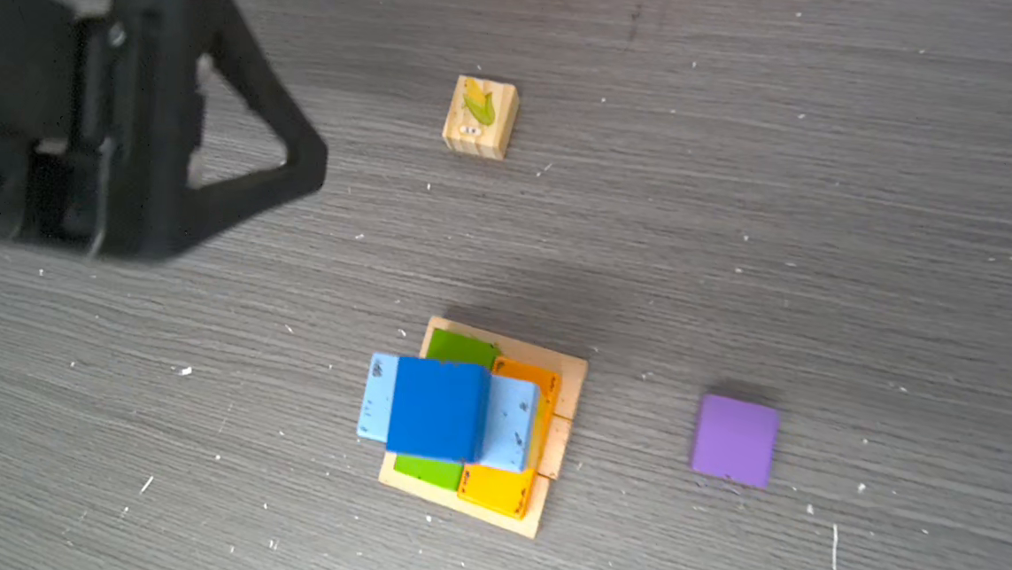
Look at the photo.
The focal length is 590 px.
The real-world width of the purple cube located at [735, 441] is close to 3 centimetres.
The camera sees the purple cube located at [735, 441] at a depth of 24 centimetres.
